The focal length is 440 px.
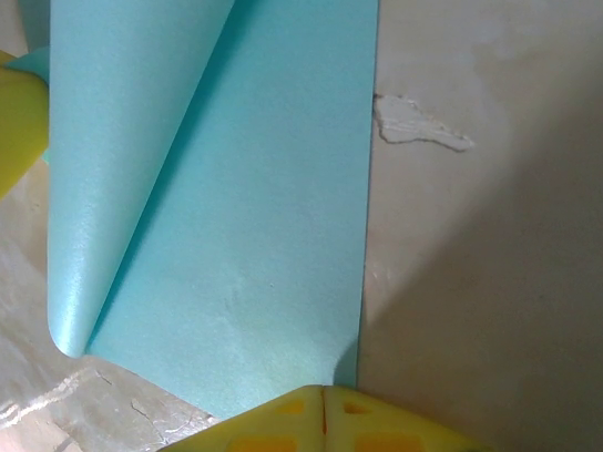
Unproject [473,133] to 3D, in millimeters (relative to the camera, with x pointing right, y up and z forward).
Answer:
(25, 13, 62)

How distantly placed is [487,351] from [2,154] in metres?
0.109

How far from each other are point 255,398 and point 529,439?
0.201 feet

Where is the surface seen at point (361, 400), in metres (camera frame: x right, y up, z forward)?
(0.011, -0.033, 0.081)

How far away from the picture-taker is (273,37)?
0.254ft

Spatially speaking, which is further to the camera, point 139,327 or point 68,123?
point 139,327

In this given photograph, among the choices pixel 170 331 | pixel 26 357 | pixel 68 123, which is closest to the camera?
pixel 68 123

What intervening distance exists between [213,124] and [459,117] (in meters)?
0.049

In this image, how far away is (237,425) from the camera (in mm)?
72

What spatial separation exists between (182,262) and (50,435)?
0.474ft

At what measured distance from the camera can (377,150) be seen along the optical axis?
0.235 feet

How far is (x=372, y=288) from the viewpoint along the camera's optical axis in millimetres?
78

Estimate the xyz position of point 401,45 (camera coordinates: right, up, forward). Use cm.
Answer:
(1.5, 2.7, 6.5)

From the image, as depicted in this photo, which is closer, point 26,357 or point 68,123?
point 68,123

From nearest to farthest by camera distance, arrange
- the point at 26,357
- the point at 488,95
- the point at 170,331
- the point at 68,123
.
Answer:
the point at 488,95 < the point at 68,123 < the point at 170,331 < the point at 26,357

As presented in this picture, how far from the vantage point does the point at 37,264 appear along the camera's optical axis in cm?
15.4

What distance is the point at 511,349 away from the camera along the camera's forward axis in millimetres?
67

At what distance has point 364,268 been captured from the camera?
0.079 meters

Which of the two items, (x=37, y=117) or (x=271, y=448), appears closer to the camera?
(x=271, y=448)

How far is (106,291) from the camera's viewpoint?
0.405 feet

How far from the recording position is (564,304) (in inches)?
2.38

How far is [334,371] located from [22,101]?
0.304ft

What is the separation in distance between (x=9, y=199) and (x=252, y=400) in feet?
0.369
